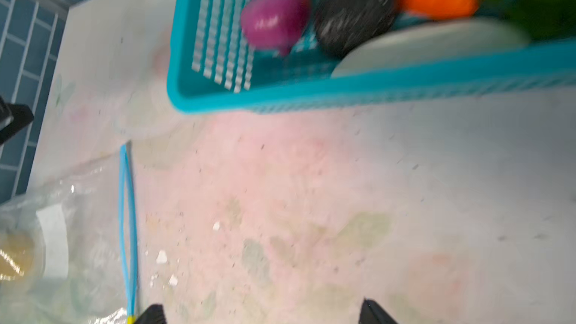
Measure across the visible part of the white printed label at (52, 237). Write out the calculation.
Actual size ≈ 13.9 cm
Endpoints: (49, 206), (57, 278)
Apparent size = √((57 − 49)² + (278 − 206)²) = 72 px
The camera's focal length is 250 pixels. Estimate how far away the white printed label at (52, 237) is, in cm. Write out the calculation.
Depth = focal length × actual size ÷ apparent size = 250 × 13.9 ÷ 72 = 48.3 cm
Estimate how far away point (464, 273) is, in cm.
19.2
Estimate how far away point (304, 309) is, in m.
0.245
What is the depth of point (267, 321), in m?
0.261
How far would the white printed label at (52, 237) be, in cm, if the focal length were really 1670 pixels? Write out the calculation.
Depth = focal length × actual size ÷ apparent size = 1670 × 13.9 ÷ 72 = 322.4 cm
